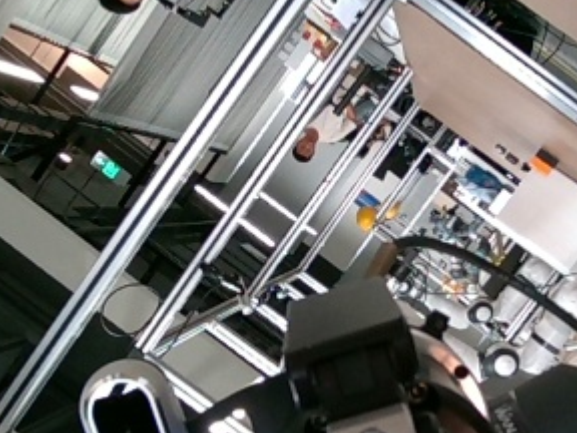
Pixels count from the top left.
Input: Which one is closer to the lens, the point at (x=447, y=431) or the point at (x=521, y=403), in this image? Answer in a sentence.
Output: The nearer one is the point at (x=447, y=431).
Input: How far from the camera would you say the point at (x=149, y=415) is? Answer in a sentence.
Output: I'd estimate 24.2 centimetres.
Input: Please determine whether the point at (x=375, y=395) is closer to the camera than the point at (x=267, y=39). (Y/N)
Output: Y
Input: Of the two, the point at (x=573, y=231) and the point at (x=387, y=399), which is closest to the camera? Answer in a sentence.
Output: The point at (x=387, y=399) is nearer.
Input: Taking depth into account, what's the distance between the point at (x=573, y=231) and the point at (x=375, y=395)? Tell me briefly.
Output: Around 256.1 centimetres.
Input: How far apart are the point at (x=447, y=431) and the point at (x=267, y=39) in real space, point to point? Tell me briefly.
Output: Looks like 118.3 centimetres.
